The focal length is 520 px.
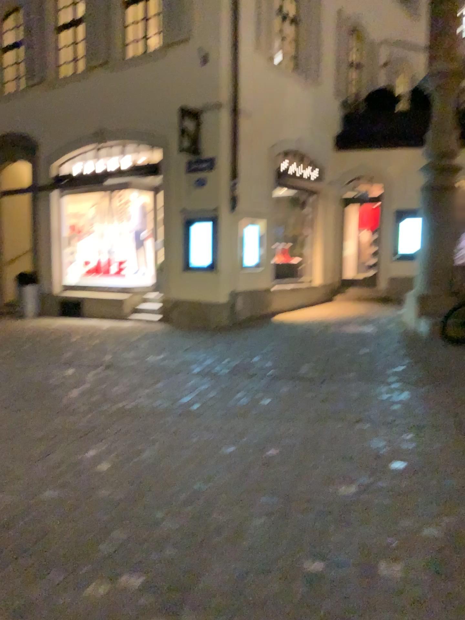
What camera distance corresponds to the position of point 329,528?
247 centimetres

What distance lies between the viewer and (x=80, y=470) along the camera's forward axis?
125 inches

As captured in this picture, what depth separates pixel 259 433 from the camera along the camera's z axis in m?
3.90

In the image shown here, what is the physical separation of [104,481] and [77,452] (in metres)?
0.56

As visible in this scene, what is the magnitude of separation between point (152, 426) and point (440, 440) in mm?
2162

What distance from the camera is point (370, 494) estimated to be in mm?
2834

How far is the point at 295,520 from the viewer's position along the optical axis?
2.55 meters

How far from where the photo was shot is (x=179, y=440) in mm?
3734

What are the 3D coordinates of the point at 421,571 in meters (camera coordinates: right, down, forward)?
(0.79, 1.11, 2.13)

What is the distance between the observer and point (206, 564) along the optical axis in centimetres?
218

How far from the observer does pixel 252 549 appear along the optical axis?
2287mm

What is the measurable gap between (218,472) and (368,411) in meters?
1.79

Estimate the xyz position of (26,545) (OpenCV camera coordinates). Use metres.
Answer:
(-0.93, 1.10, 2.34)

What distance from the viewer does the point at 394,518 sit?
2572mm

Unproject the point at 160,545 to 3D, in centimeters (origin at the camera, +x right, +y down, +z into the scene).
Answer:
(-32, 109, 232)
